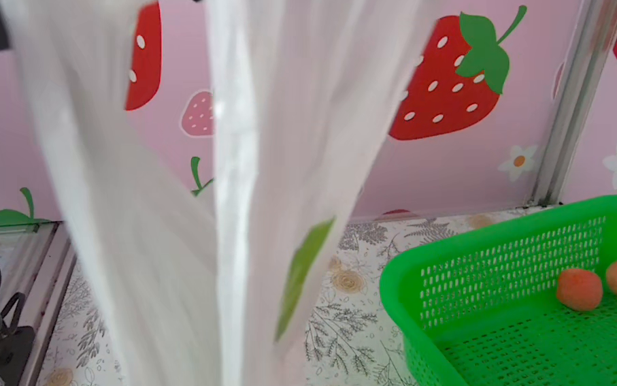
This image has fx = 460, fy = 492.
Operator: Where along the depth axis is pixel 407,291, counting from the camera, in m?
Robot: 0.472 m, roughly.
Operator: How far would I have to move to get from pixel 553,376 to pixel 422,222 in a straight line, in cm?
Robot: Somewhere around 26.3 cm.
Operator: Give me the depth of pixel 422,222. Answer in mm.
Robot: 709 mm, roughly.
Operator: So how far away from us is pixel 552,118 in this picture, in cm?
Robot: That's 75.8 cm.
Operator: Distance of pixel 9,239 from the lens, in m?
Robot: It's roughly 0.621 m from the lens.
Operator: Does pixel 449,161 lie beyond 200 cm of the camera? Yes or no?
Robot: No
